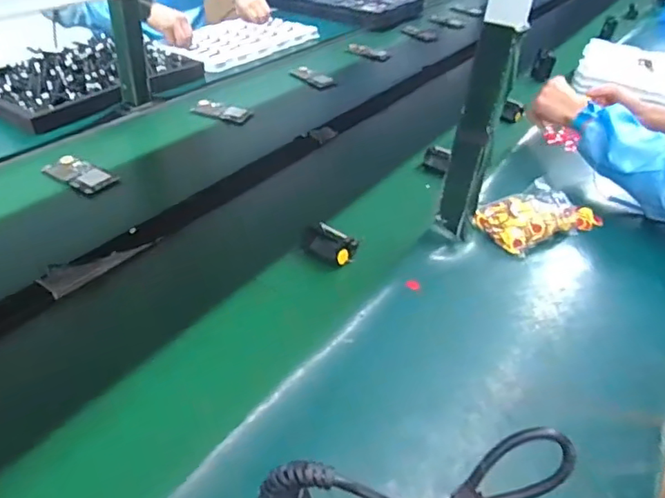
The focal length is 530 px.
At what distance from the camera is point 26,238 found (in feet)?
2.427

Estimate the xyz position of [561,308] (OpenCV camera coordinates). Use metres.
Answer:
(0.303, 0.079, 0.723)

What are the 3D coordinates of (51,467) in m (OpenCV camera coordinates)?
(-0.263, 0.205, 0.486)

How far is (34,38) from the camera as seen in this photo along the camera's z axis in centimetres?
117.5

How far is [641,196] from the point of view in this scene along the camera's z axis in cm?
87.4

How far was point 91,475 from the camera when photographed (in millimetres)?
510

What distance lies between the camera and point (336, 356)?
595 mm

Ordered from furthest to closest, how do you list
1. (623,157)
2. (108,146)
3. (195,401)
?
(108,146)
(623,157)
(195,401)

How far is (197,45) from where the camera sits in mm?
1324

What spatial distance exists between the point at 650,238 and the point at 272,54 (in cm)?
95.8

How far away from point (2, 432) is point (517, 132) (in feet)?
3.433

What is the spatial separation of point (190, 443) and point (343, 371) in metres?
0.190

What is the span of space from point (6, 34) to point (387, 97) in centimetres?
84.2

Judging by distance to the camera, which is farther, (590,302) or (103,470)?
(590,302)

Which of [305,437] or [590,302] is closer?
[305,437]

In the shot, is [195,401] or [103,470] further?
[195,401]

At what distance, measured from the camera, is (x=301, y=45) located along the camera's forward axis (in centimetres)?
144.2

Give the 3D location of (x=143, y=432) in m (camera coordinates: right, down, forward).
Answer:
(-0.202, 0.196, 0.560)

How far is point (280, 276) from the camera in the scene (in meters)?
0.685

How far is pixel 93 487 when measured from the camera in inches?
19.96

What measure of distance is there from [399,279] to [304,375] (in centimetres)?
21.5

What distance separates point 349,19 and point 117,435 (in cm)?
141.9

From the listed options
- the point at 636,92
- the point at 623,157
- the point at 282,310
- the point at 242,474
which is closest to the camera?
the point at 242,474
